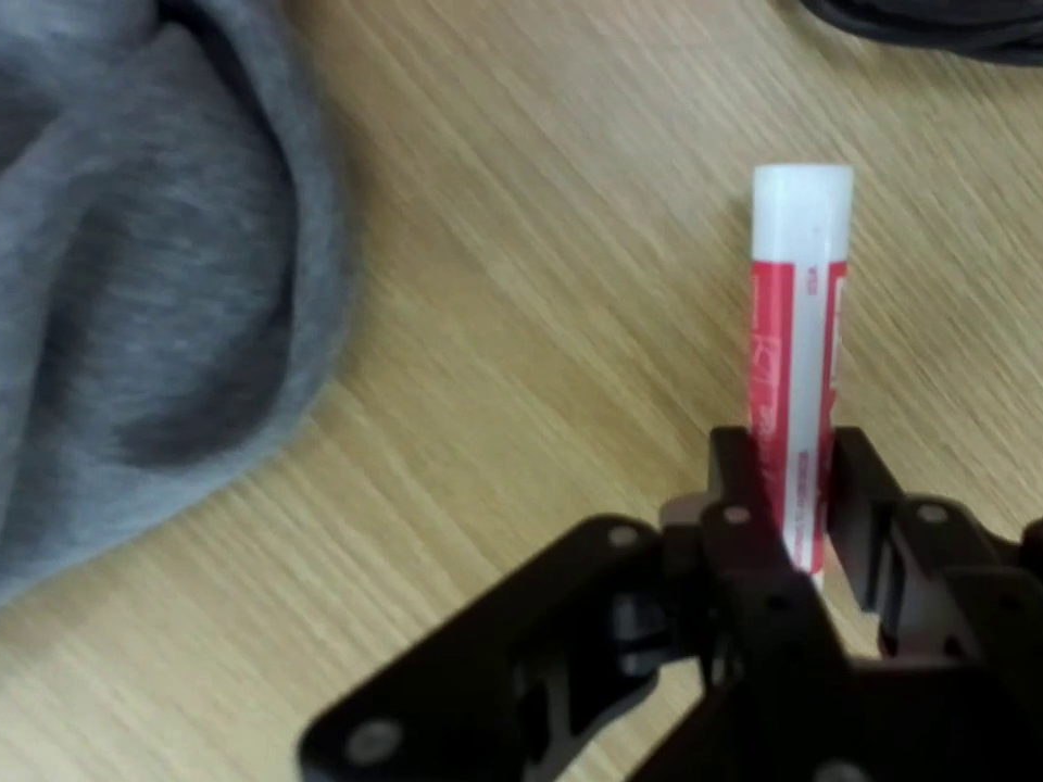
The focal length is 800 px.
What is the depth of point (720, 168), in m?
0.175
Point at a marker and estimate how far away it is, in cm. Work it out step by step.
Position in the image: (802, 327)
Endpoints: (751, 365), (831, 371)
Apparent size = √((831 - 751)² + (371 - 365)²) = 80 px
True size ≈ 1.6 cm
Distance = focal length · true size / apparent size = 800 · 1.6 / 80 = 16.0 cm
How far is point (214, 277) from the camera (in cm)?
14.0
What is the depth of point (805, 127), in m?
0.174
